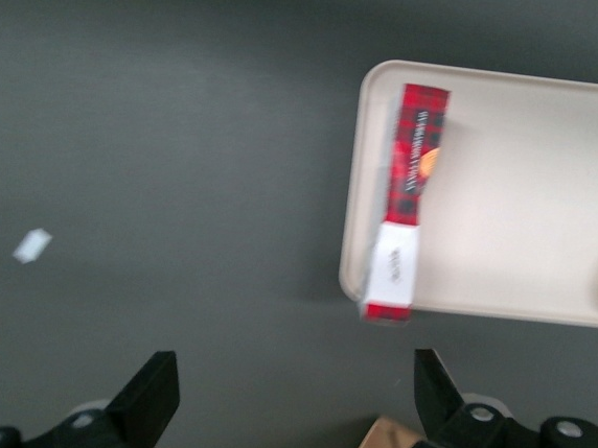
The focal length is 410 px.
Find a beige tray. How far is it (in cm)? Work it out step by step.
Position in the image: (529, 208)
Edges: (494, 315), (518, 75)
Apparent size = sqrt((518 - 494)^2 + (315 - 75)^2) = 241 px
Physical size ≈ 27.1 cm
Distance from the camera = focal length * physical size / apparent size = 410 * 27.1 / 241 = 46.1 cm
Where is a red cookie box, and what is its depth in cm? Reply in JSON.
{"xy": [408, 202], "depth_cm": 35.7}
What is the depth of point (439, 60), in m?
0.438
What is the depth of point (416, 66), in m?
0.434
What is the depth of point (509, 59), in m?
0.438
